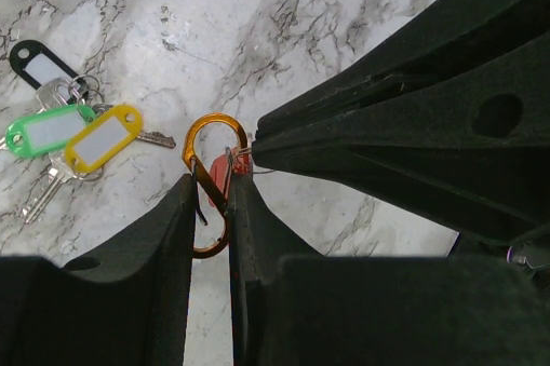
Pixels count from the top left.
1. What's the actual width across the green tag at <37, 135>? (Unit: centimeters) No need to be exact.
2 cm
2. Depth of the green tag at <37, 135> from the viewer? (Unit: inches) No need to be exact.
9 in
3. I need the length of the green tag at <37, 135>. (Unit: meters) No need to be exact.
0.05 m
